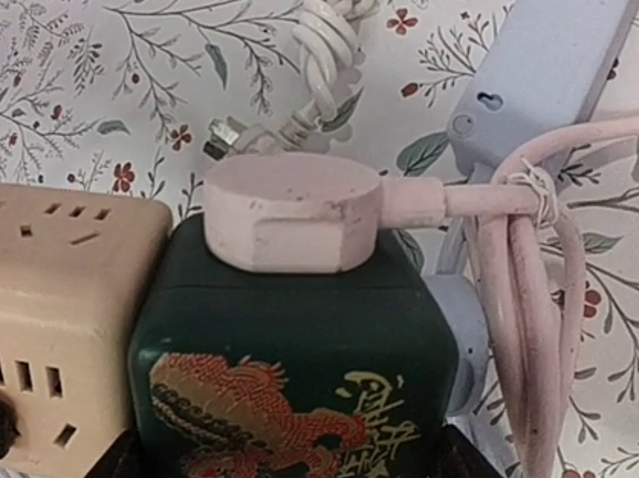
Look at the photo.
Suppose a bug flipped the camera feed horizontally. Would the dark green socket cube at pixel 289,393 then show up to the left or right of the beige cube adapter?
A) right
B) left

B) left

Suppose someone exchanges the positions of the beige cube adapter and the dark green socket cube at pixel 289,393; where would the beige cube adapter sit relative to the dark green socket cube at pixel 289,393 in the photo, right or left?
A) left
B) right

B) right

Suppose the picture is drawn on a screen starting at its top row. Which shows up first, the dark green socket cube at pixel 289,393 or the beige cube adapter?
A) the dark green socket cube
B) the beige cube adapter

B) the beige cube adapter

